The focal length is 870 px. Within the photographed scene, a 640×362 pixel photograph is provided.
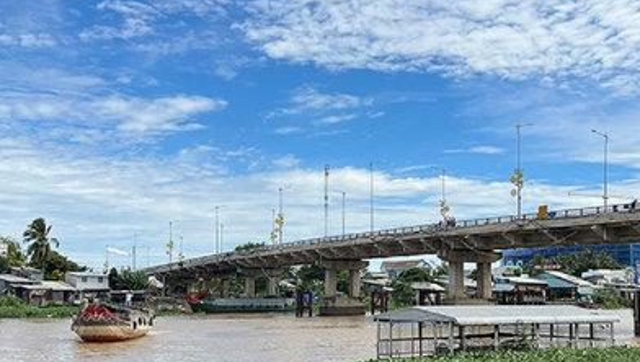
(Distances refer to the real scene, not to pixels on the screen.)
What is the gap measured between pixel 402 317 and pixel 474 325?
2275mm

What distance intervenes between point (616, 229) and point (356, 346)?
21.8 metres

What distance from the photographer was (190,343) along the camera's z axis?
52.3 m

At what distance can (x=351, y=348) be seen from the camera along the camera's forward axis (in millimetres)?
46218

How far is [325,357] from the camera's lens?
39.3 metres

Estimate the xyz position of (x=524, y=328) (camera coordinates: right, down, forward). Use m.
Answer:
(7.73, 5.57, 32.72)

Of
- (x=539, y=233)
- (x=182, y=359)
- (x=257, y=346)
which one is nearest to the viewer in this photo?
(x=182, y=359)

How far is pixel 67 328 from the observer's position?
222 ft

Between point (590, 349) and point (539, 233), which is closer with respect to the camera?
point (590, 349)

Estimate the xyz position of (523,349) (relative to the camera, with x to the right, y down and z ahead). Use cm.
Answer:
(665, 553, 2840)

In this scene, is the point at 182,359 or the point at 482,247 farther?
the point at 482,247

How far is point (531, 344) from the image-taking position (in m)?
28.8

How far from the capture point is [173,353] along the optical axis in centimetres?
4476

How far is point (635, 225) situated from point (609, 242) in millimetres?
4608

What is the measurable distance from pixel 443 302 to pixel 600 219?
25.5 m

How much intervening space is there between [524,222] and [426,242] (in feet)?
53.7

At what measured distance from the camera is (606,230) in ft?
192

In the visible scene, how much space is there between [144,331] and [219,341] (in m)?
7.31

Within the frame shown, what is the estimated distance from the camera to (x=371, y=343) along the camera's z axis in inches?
2021

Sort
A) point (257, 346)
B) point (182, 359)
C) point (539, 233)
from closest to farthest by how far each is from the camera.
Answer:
point (182, 359), point (257, 346), point (539, 233)

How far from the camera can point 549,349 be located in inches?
1034

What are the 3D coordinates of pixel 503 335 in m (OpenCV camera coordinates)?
(6.45, 5.41, 30.48)

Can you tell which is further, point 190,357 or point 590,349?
point 190,357
